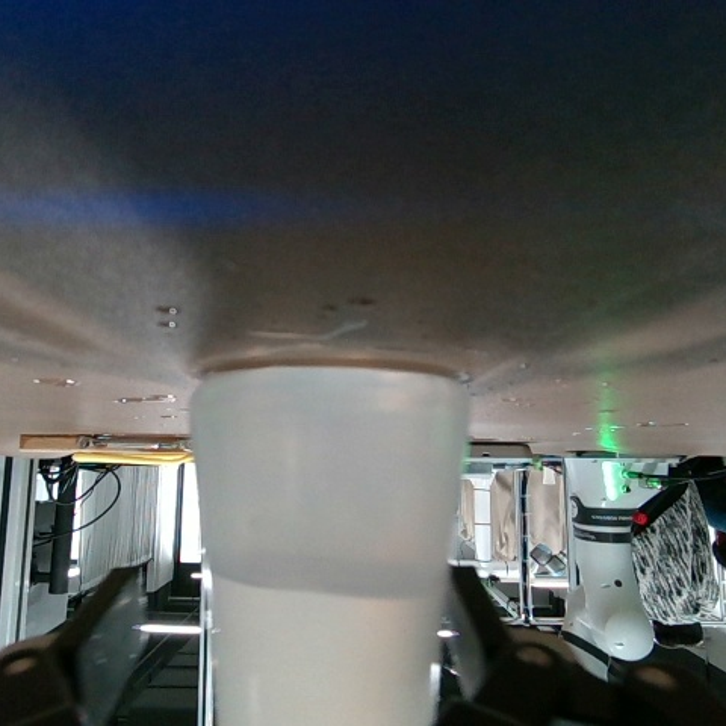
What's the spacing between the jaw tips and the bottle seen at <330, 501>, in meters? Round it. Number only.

0.06

